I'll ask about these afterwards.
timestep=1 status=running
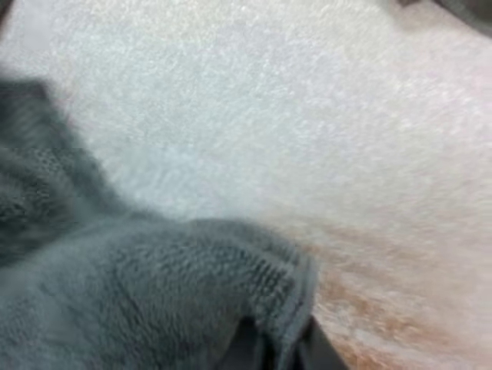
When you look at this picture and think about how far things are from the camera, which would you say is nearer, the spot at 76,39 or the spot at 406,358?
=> the spot at 406,358
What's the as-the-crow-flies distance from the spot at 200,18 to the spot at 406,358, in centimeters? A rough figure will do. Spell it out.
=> thirty-four centimetres
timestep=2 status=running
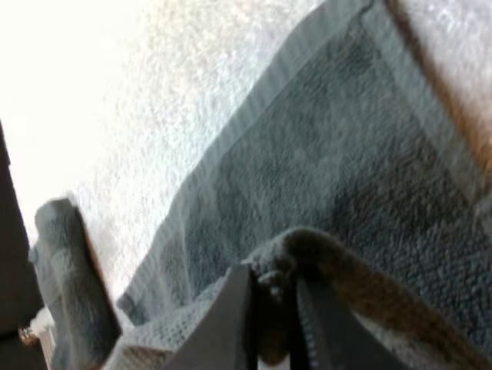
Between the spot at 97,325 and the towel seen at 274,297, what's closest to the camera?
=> the towel seen at 274,297
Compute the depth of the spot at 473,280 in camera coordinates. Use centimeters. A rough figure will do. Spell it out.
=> fifteen centimetres
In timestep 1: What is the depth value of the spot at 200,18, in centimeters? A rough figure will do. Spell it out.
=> forty-three centimetres
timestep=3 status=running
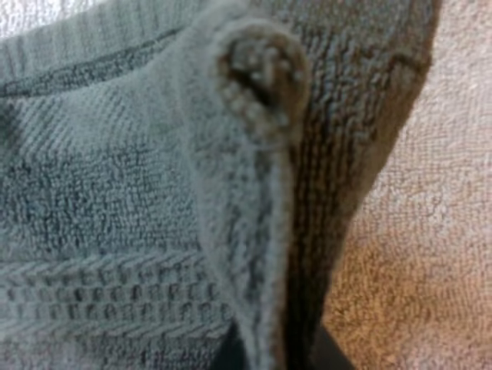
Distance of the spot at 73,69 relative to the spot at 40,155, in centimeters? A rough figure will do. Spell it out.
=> three centimetres
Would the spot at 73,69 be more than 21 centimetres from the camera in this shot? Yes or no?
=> no
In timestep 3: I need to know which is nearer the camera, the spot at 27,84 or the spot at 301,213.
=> the spot at 301,213
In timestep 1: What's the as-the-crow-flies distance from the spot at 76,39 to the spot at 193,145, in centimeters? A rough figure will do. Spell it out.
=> fifteen centimetres
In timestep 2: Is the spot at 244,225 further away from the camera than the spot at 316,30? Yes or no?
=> yes
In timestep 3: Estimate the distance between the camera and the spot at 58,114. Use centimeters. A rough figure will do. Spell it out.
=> sixteen centimetres
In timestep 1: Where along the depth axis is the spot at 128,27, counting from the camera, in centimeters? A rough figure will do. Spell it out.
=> forty-three centimetres
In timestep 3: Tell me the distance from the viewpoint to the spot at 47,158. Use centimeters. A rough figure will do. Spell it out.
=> sixteen centimetres
